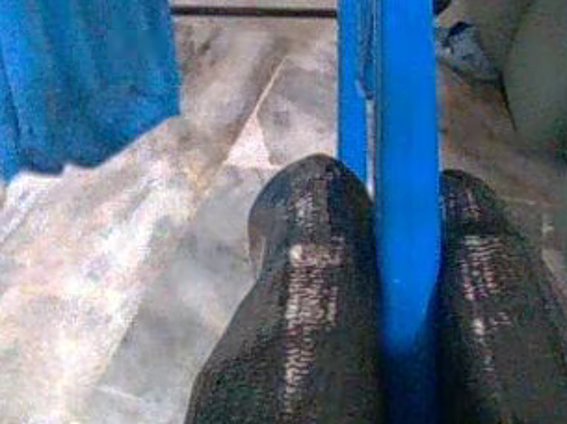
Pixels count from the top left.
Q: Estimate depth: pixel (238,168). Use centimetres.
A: 106.5 cm
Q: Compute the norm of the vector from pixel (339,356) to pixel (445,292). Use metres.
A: 0.013 m
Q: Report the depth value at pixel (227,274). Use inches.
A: 37.6 in
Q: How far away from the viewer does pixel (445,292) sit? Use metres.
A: 0.070 m
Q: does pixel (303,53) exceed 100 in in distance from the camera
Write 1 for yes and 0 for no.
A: 0
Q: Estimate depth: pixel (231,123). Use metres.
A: 1.116 m
